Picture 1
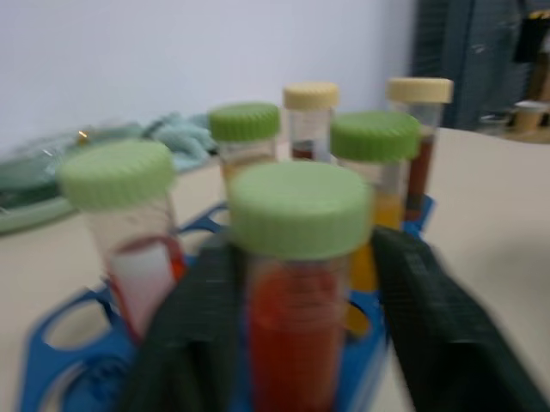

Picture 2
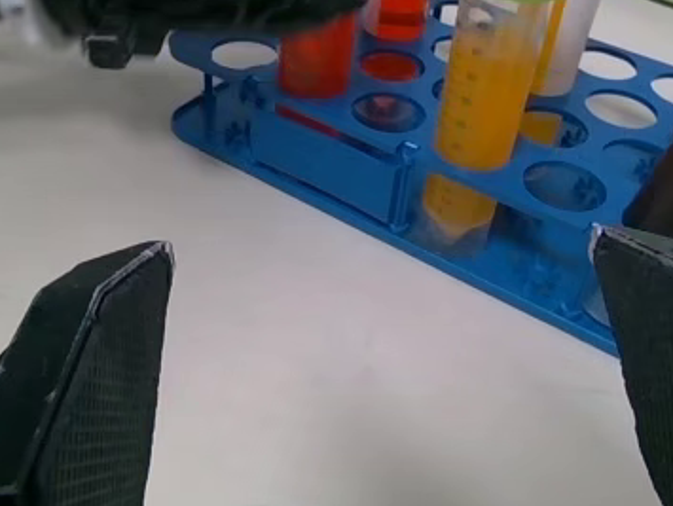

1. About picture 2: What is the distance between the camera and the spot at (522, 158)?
26.9 centimetres.
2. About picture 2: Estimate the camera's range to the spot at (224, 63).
It's 32.2 centimetres away.
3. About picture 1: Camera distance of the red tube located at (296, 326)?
Looks like 9.6 centimetres.
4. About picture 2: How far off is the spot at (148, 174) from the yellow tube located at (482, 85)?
Straight line: 14.5 centimetres.
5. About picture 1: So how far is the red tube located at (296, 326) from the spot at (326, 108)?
Best guess: 14.2 centimetres.
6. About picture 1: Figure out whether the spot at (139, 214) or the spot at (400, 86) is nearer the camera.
The spot at (139, 214).
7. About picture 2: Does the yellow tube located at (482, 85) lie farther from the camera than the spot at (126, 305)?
Yep.
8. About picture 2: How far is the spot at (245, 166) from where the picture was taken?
The camera is 31.6 centimetres from the spot at (245, 166).
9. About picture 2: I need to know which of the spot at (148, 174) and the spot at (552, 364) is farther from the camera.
The spot at (148, 174) is farther.
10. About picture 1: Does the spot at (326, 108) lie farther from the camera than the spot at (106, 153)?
Yep.
